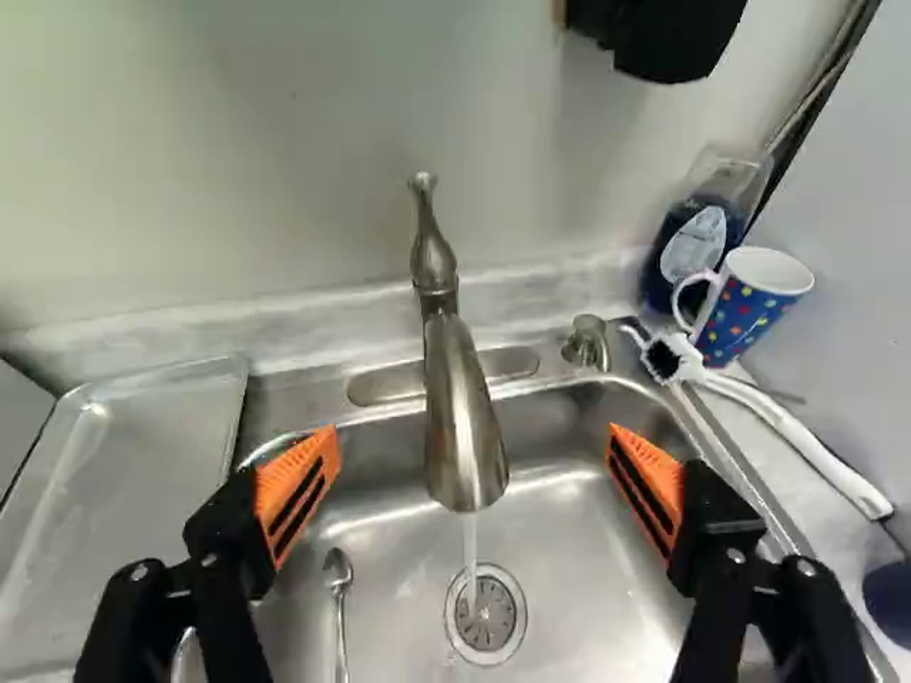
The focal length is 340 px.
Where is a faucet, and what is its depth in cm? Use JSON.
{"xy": [466, 470], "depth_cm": 19.1}
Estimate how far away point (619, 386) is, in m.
0.462
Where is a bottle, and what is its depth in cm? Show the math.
Location: (703, 226)
Edge pixels: (668, 210), (735, 246)
Size in pixels = √((735 − 668)² + (246 − 210)²) = 76 px
True size ≈ 8.9 cm
Distance = focal length × true size ÷ size in pixels = 340 × 8.9 ÷ 76 = 39.8 cm
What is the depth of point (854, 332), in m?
0.340
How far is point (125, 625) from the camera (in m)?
0.085
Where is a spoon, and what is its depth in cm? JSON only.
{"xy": [336, 568], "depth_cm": 48.3}
